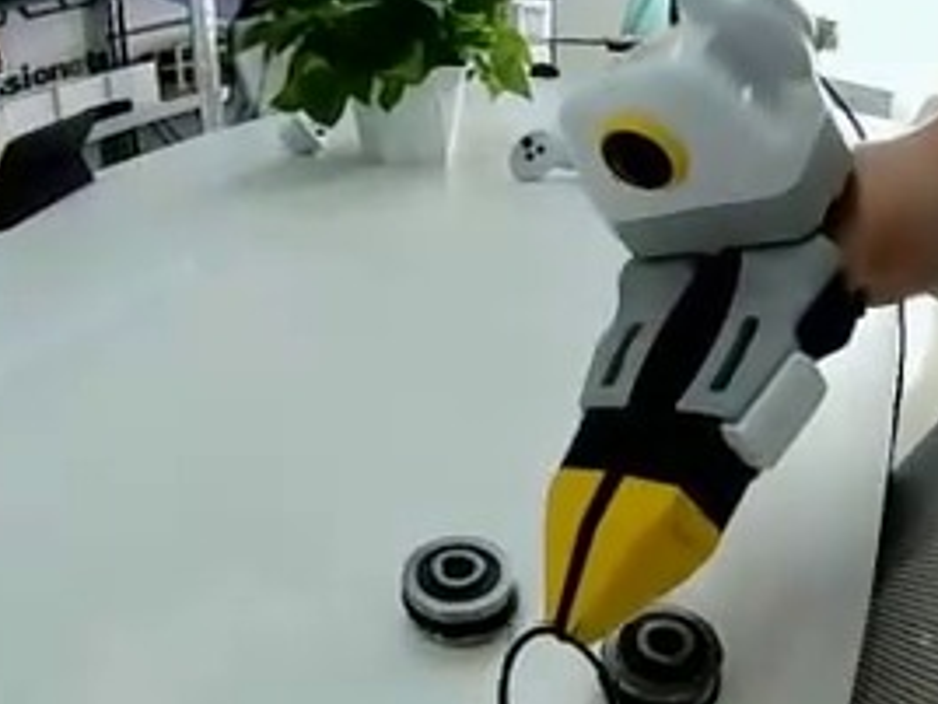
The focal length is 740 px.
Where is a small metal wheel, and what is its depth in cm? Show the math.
Location: (460, 593)
Endpoints: (404, 590), (516, 590)
Apparent size = 516 - 404 = 112 px
Actual size ~ 4.0 cm
Distance from the camera = focal length * actual size / apparent size = 740 * 4.0 / 112 = 26.4 cm
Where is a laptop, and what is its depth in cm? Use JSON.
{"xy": [47, 166], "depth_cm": 80.1}
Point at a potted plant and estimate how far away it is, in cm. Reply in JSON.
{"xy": [379, 33], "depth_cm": 72.7}
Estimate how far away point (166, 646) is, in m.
0.253
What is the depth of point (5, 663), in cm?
23.4
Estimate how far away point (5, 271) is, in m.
0.614
